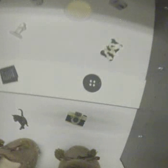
The surface at [23, 89] has a depth from the camera of 308 millimetres.
The surface at [133, 84] has a depth from the camera of 331 millimetres.
The surface at [58, 86] has a depth from the camera of 315 millimetres.
The surface at [162, 103] has a depth from the camera of 261 millimetres.
The surface at [37, 106] has a depth from the camera of 315 millimetres.
